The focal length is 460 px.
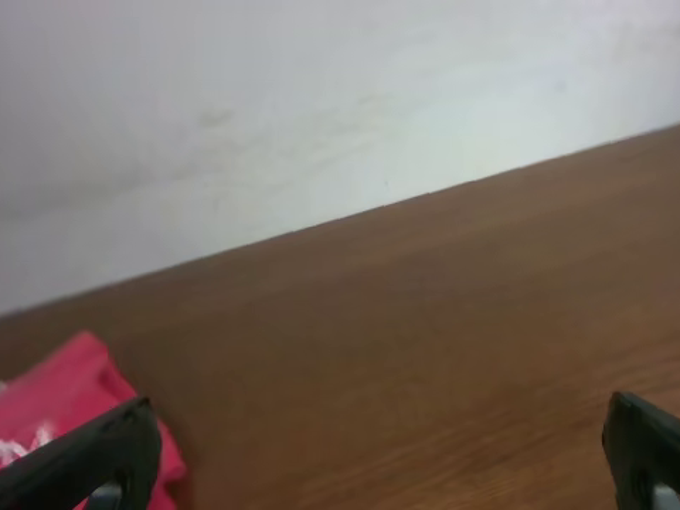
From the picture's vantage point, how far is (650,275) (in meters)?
0.373

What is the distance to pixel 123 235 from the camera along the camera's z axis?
608mm

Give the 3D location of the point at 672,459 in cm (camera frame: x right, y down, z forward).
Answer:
(5.4, 3.3, 6.8)

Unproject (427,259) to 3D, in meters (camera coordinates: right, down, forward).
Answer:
(0.094, 0.005, 0.487)

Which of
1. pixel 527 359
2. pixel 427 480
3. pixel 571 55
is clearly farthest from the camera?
pixel 571 55

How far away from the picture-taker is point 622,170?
56.2 cm

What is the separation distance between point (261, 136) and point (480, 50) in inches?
11.80

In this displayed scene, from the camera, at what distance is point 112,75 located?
52.7cm

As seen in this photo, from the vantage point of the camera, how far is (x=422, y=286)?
0.446 metres

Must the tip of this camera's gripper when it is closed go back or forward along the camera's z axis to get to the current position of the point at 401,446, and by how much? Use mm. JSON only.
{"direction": "forward", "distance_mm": 198}

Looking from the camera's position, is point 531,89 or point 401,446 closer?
point 401,446

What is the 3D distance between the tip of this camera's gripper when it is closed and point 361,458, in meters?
0.221

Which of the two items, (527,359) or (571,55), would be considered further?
(571,55)

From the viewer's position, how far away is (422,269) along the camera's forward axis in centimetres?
47.2

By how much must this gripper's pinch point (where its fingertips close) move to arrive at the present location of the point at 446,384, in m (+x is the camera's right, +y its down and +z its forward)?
(0.069, 0.060, 0.233)

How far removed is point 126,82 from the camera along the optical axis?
53.2 cm

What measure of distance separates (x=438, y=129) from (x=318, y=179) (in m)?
0.175

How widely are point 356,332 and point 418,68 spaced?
1.164ft

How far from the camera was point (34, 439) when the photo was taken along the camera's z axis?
327mm

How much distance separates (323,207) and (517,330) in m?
0.344

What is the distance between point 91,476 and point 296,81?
539 mm

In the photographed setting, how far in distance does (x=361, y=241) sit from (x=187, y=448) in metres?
0.306

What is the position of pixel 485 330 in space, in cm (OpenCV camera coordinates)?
(11.9, 6.2, 36.7)

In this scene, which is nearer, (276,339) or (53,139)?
(276,339)

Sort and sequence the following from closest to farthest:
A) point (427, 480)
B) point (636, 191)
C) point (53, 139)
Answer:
point (427, 480), point (636, 191), point (53, 139)

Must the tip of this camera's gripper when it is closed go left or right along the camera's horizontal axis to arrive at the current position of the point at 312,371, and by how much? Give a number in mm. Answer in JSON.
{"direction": "left", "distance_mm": 30}

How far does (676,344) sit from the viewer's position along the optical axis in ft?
0.988
